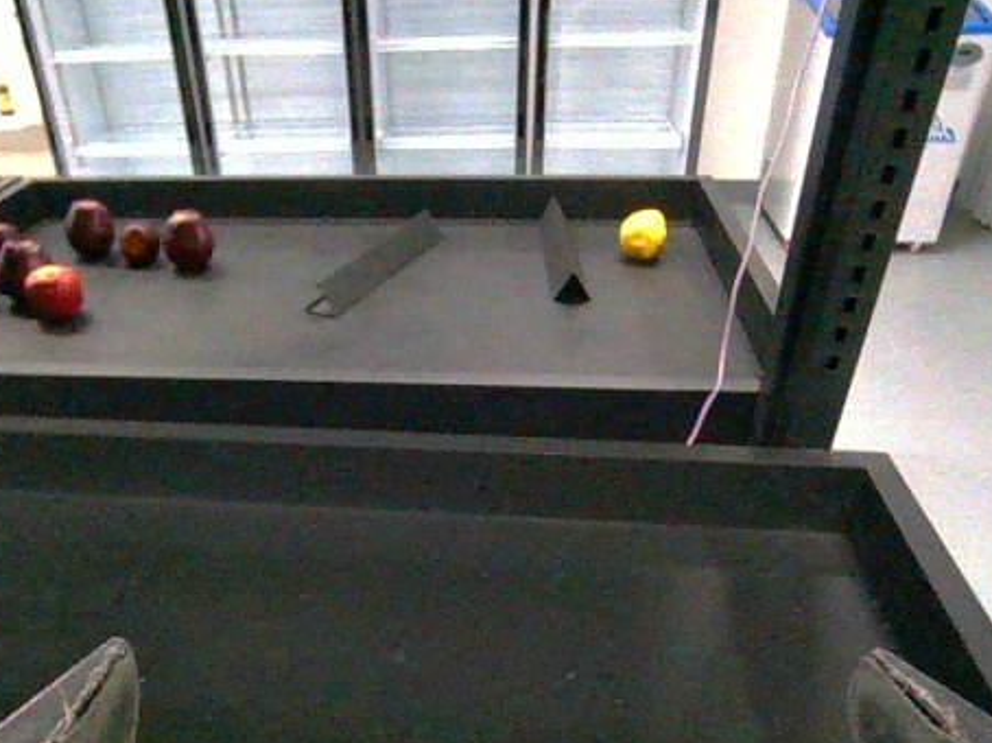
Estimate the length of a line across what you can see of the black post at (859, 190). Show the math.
True span ≈ 7.5 cm
Edge pixels: (807, 174), (905, 205)
Span in the image = √((905 - 807)² + (205 - 174)²) = 103 px
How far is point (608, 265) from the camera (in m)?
1.35
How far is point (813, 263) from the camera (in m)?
0.70
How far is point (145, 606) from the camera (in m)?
0.70
